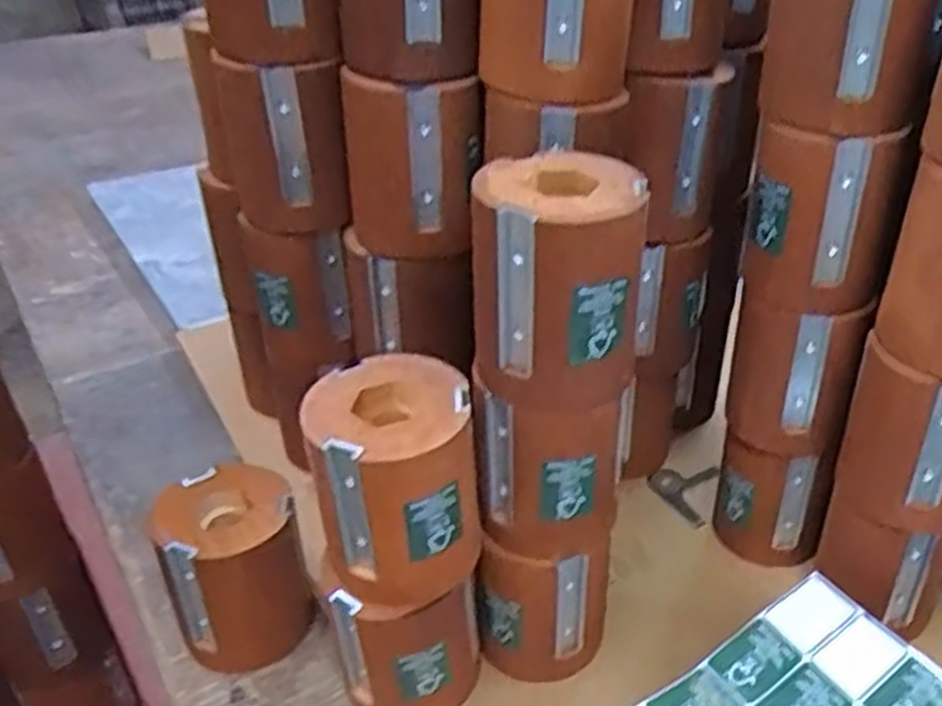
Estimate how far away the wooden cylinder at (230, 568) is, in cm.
53.7
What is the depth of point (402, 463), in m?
0.406
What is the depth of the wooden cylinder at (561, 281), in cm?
41.7
